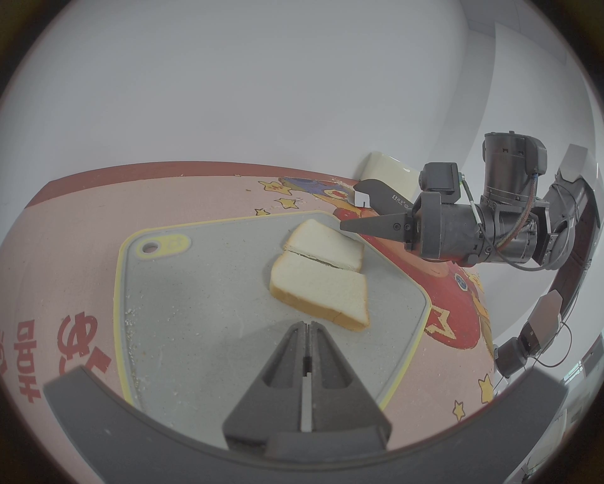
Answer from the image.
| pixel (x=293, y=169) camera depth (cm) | 46 |
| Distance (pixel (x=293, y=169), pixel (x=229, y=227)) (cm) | 37 |
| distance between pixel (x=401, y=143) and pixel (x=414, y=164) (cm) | 33 |
